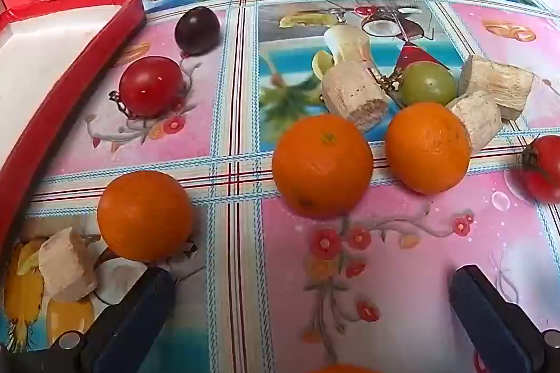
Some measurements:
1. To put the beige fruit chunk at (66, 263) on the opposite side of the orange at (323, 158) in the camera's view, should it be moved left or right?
right
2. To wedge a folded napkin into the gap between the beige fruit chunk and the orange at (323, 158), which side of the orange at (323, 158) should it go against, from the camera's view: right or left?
left
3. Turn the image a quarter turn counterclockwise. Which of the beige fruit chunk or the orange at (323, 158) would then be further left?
the orange
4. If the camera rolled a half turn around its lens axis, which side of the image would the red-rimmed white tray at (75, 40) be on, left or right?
right
